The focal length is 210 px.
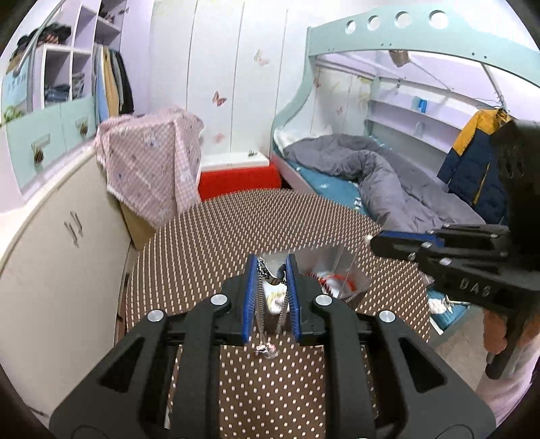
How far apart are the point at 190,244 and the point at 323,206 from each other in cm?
33.7

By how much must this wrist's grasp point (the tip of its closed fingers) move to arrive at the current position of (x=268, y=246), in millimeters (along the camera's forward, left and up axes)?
(263, 4, -36)

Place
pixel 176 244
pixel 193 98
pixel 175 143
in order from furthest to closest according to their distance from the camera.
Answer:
1. pixel 193 98
2. pixel 175 143
3. pixel 176 244

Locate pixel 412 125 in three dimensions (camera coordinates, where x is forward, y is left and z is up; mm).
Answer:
(1472, -1292, 766)

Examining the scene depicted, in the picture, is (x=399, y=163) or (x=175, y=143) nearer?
(x=175, y=143)

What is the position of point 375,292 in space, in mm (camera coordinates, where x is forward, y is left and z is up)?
(307, -180, -143)

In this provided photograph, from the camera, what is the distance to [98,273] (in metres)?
0.675

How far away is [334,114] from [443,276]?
2135 mm

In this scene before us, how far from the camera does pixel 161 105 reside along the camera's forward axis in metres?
1.360

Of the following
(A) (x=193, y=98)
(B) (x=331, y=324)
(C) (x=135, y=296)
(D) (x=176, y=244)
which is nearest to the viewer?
(B) (x=331, y=324)

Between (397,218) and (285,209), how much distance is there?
22.72 inches

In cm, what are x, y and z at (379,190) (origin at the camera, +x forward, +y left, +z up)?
(94.3, -53.9, 9.0)

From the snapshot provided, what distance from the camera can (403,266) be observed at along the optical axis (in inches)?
14.14

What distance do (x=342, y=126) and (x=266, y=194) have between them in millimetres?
1824

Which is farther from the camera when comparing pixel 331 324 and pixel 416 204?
pixel 416 204

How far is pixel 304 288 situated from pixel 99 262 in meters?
1.054

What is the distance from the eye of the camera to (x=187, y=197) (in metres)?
1.040

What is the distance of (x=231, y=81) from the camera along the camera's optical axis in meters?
1.462

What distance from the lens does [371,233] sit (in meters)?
0.446

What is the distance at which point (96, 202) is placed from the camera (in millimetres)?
744

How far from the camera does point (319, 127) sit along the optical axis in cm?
191.9

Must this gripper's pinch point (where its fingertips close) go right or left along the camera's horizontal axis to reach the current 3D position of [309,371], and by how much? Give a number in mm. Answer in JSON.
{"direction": "right", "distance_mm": 48}

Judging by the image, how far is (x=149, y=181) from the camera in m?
0.982

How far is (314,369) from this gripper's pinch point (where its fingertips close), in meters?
0.190

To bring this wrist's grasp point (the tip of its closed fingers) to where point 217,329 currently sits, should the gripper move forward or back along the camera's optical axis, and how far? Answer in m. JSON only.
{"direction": "back", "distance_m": 0.065}

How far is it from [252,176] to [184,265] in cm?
132.3
